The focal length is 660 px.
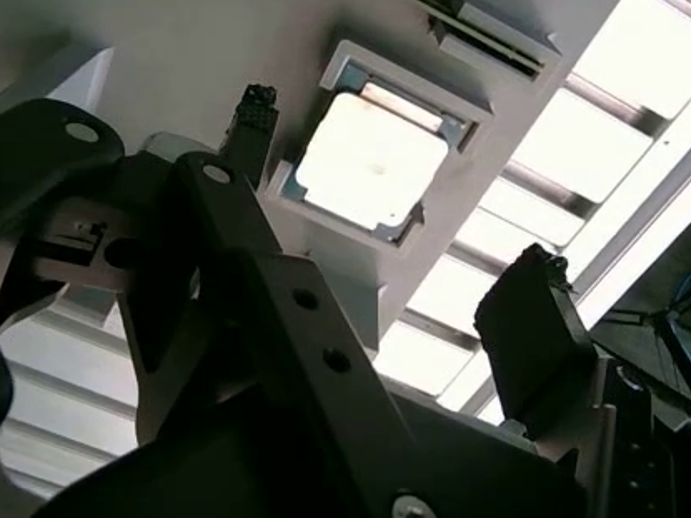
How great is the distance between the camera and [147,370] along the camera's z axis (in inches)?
4.11

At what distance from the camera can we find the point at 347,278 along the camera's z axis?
26.8 centimetres

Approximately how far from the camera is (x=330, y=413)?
7.0cm

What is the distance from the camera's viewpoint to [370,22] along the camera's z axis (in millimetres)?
214

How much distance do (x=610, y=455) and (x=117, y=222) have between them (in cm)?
7.7

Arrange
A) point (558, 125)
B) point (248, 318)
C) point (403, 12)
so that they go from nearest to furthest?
point (248, 318)
point (403, 12)
point (558, 125)

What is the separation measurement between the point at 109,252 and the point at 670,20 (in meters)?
0.201

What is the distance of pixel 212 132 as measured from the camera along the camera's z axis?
238mm

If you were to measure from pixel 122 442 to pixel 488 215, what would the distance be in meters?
0.220

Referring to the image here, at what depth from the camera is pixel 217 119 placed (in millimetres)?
236

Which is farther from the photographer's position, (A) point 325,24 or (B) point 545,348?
(A) point 325,24

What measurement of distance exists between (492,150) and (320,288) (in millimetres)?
164

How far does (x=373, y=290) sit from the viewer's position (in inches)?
10.62

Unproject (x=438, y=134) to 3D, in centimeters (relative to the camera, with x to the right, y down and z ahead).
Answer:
(3.1, -4.2, 22.2)

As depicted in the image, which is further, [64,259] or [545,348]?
[545,348]

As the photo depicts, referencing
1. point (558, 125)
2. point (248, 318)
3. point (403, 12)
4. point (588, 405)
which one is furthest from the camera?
point (558, 125)

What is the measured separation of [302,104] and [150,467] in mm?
182

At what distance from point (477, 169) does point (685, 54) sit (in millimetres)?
80

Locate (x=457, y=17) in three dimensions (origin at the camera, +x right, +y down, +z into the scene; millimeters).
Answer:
(32, -70, 190)

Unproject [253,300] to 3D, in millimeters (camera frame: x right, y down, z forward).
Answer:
(-12, 5, 84)

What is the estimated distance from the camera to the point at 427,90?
0.703ft

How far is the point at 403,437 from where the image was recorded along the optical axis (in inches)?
2.84

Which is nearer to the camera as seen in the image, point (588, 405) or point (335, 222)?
point (588, 405)
